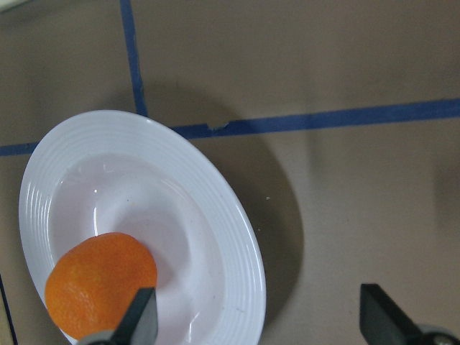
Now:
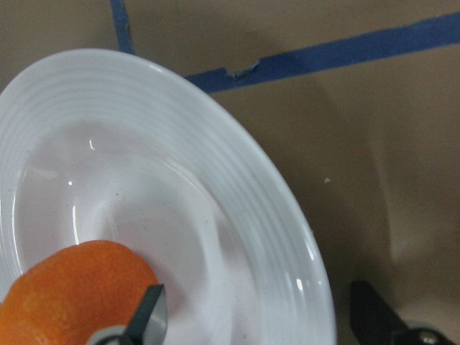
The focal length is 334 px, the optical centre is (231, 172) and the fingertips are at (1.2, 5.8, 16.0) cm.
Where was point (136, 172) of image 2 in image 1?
[142, 186]
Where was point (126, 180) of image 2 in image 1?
[134, 191]
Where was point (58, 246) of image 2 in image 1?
[81, 236]
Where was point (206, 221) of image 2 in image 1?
[190, 221]
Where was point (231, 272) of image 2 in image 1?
[207, 256]
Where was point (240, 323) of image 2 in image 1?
[211, 290]
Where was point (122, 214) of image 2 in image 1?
[131, 214]
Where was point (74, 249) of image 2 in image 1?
[100, 237]
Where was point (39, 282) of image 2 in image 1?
[82, 258]
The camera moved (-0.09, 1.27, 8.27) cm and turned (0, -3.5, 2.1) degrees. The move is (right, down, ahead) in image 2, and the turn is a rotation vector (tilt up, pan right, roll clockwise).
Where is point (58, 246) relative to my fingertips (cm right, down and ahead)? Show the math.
Match in image 1: (81, 236)
Lens distortion: small
With the camera's turn undone = (81, 236) rotated by (0, 3.5, -2.1) degrees = (107, 239)
Parallax in x = 107 - 58 = 49 px
Pixels from centre = 107 - 231 = -124 px
Depth = (focal length × move right - pixels from centre × move ahead) / parallax = (334 × (-0.09) - (-124) × 8.27) / 49 = (-30.06 - (-1025.48)) / 49 = 995.42 / 49 = 20.3 cm
Right of the camera = (x - centre x) × depth / focal length = (58 - 231) × 20.3 / 334 = -10.5 cm
Down from the camera = (y - centre y) × depth / focal length = (246 - 172) × 20.3 / 334 = 4.5 cm
From the fingertips = (right, down, depth) - fingertips = (-10.5, 4.5, 20.3) - (1.2, 5.8, 16.0) = (-11.7, -1.3, 4.3) cm
Would the fingertips close on that exact spot? no
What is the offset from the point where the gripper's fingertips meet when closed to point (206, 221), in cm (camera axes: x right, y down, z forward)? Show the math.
Match in image 1: (190, 221)
Lens distortion: small
With the camera's turn undone = (190, 221) rotated by (0, 3.5, -2.1) degrees = (212, 222)
Parallax in x = 212 - 206 = 6 px, too small to triangulate
Depth ≈ 15.3 cm
Right of the camera = (x - centre x) × depth / focal length = (206 - 231) × 15.3 / 334 = -1.1 cm
Down from the camera = (y - centre y) × depth / focal length = (221 - 172) × 15.3 / 334 = 2.2 cm
From the fingertips = (right, down, depth) - fingertips = (-1.1, 2.2, 15.3) - (1.2, 5.8, 16.0) = (-2.3, -3.6, -0.7) cm
Would the fingertips close on that exact spot? no
